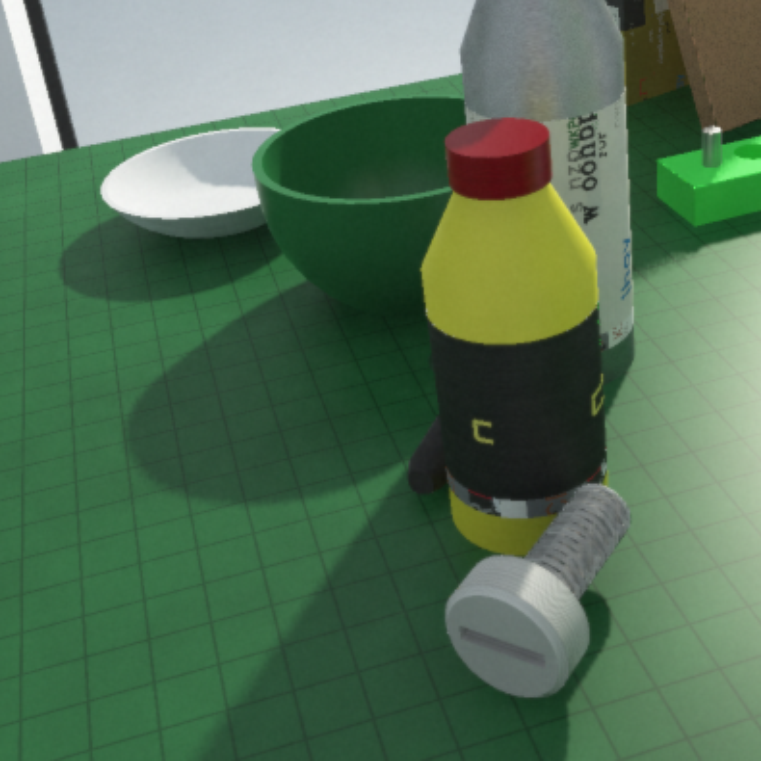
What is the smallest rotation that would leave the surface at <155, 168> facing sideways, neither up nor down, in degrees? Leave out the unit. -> 39
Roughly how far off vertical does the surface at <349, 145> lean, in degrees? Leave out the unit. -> 7
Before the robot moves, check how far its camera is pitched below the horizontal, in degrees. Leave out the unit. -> 32
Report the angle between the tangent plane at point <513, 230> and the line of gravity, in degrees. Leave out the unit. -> 27
